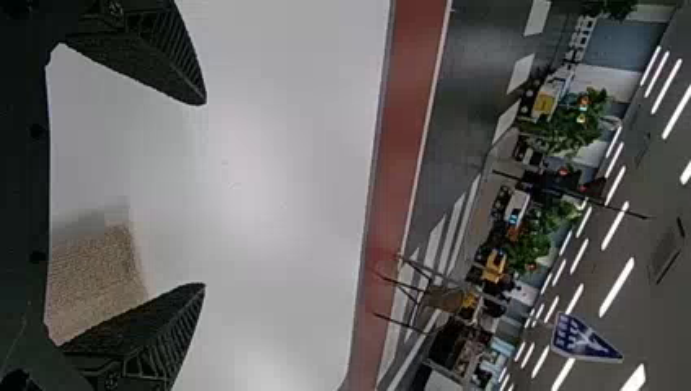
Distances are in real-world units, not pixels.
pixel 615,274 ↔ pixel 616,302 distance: 72.6 centimeters
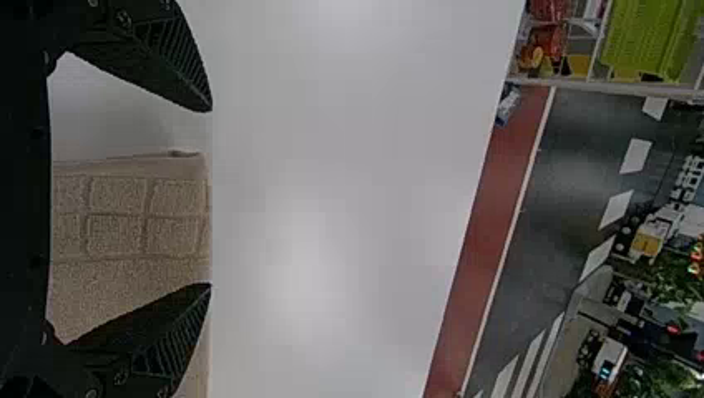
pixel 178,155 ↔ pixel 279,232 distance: 10.9 centimeters
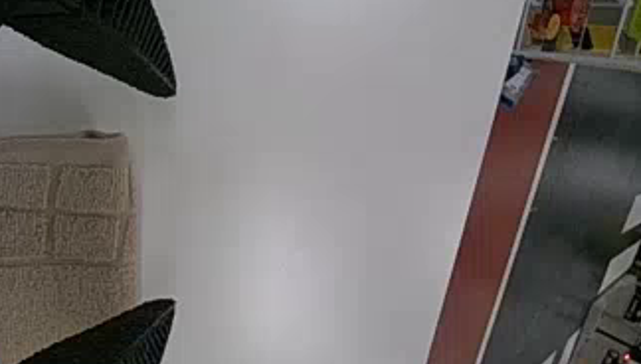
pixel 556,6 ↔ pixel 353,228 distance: 133.4 centimeters
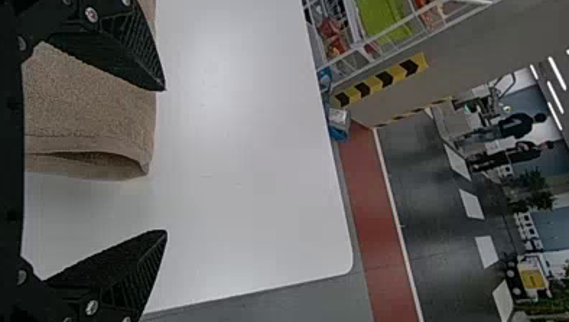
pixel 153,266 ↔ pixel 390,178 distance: 346.7 centimeters
